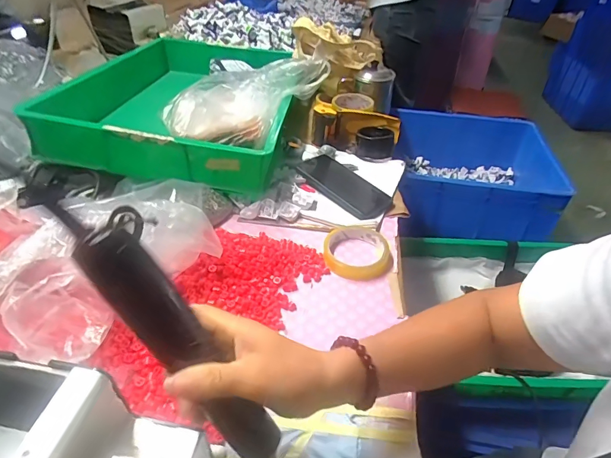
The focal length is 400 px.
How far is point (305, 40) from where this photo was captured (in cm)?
102.9

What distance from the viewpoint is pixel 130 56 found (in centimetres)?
99.9

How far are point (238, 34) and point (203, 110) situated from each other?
0.68 meters

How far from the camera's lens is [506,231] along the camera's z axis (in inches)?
43.94

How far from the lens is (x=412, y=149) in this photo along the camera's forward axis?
142.9 cm

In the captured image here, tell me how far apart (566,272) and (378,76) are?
71.1cm

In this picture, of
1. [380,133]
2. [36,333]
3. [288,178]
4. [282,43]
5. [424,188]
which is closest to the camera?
[36,333]

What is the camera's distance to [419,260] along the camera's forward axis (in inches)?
38.03

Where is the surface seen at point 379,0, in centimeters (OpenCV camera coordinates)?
(33.7, -104.4, 179.1)

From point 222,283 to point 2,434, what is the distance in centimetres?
25.6

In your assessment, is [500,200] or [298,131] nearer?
[298,131]

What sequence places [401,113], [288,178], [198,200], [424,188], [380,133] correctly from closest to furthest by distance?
[198,200], [288,178], [380,133], [424,188], [401,113]

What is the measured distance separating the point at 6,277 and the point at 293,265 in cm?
29.8

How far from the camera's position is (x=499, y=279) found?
3.227 feet

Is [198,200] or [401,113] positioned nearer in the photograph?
[198,200]

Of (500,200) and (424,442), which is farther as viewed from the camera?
(500,200)

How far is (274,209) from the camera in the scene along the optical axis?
62.9 cm

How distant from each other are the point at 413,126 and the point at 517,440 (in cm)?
102.2

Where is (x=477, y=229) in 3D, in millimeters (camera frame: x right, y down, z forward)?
(501, 2, 1127)

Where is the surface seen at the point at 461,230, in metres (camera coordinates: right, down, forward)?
(0.455, 0.004, 1.130)

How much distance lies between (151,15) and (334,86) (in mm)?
597

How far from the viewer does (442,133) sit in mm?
1409

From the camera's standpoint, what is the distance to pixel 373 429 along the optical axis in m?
0.37
